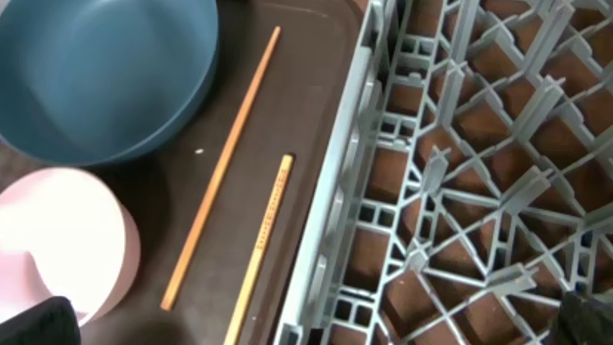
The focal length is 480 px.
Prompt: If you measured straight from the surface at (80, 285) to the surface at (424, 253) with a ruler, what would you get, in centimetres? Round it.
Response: 26 centimetres

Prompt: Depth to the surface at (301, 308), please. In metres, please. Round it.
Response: 0.24 metres

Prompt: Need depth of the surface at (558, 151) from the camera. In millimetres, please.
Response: 336 millimetres

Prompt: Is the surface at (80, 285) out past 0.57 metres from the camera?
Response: No

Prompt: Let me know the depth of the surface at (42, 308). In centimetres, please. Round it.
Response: 9 centimetres

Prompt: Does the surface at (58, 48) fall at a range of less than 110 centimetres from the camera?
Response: Yes

